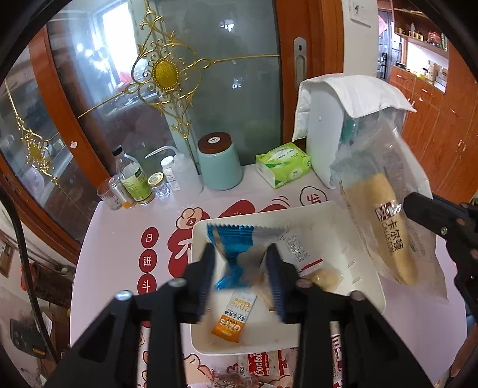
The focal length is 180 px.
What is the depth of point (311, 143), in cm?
44.9
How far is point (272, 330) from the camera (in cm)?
26.5
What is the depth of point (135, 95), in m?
0.356
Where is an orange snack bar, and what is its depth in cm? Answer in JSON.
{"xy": [235, 318], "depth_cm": 27.5}
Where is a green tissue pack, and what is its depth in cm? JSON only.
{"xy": [284, 164], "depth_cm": 45.0}
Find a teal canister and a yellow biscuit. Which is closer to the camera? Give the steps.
Teal canister: pixel (219, 162), depth ≈ 43.2 cm
Yellow biscuit: pixel (323, 275), depth ≈ 29.2 cm
Comparison: 29.2 < 43.2
Closer to the camera: yellow biscuit
